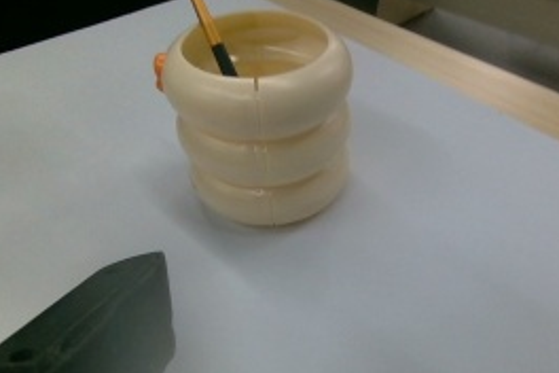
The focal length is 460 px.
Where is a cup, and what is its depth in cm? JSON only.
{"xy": [261, 119], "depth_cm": 22.3}
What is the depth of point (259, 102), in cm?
21.8
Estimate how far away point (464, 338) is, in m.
0.236
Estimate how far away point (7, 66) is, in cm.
42.3
